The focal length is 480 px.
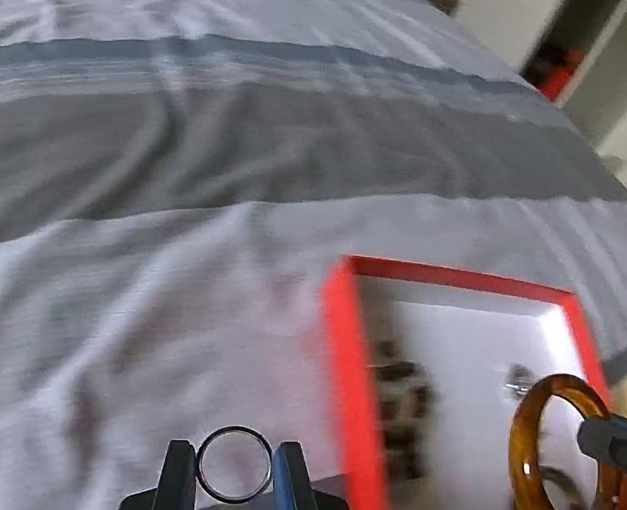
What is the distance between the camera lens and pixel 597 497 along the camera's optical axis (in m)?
0.176

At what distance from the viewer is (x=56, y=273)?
235 millimetres

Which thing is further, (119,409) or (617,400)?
(617,400)

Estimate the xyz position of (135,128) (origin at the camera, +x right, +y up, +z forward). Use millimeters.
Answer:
(-130, 99, 336)

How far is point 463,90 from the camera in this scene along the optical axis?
0.617 m

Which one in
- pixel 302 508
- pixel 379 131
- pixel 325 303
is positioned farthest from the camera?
pixel 379 131

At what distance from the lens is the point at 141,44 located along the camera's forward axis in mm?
433

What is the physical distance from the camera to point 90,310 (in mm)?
230

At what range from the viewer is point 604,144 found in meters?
1.716

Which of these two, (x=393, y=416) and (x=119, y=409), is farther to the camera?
(x=393, y=416)

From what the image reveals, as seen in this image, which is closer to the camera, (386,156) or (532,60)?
(386,156)

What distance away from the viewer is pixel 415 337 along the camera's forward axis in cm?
30.1

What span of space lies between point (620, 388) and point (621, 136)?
5.737ft

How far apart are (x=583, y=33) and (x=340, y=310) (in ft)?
6.179

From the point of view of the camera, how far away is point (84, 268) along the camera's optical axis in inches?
9.63

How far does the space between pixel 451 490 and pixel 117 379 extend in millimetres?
197

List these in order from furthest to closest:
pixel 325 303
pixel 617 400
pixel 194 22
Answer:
pixel 194 22 → pixel 617 400 → pixel 325 303

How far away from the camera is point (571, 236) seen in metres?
0.468

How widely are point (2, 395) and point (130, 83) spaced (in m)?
0.292

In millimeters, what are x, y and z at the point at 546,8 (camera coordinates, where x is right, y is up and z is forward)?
(807, 848, 1321)

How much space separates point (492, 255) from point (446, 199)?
6.2 centimetres

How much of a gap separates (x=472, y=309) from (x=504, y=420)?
8.4 cm

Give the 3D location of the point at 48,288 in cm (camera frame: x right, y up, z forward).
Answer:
(-14.1, -1.4, 22.8)
